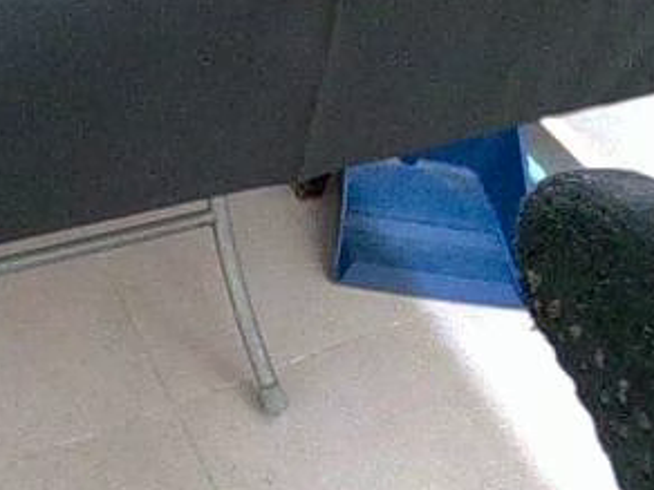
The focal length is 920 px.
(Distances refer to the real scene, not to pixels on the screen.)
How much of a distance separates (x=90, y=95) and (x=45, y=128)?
0.016 metres

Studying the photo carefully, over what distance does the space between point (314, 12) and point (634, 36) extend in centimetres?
14.2

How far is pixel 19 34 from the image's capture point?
22.5 centimetres

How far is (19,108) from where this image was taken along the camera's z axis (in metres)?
0.237

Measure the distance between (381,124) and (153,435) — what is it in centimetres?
71.6

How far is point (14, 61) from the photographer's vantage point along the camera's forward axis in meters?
0.229

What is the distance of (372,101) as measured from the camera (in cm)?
30.0

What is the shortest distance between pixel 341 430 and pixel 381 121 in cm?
75.3

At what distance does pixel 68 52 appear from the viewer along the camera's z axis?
23.5 centimetres

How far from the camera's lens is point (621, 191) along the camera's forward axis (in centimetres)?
9.4

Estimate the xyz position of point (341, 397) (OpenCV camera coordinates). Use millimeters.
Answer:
(13, 169, 1052)

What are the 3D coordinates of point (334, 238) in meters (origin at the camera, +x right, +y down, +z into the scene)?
(0.008, -0.009, 1.201)

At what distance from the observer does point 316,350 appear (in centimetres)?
108.4

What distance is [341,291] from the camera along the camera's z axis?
1153mm

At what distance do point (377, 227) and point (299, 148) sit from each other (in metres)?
0.924

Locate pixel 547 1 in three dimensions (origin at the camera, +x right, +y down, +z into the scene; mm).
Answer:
(74, -83, 312)

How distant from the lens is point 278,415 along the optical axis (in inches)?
39.86
